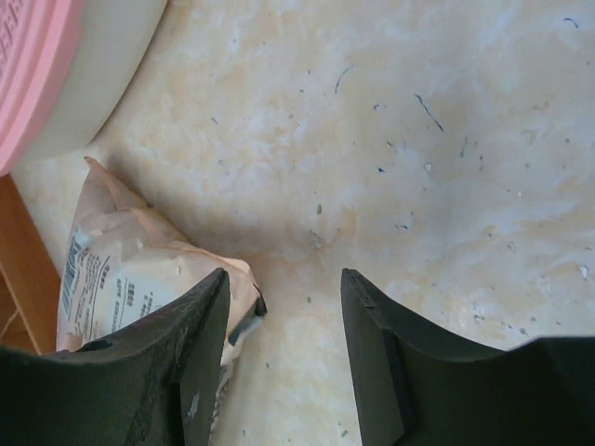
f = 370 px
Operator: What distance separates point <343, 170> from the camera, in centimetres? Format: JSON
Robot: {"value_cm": 21.8}
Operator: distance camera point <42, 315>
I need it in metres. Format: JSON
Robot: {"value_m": 0.390}
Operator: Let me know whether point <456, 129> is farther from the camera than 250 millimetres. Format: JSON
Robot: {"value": false}
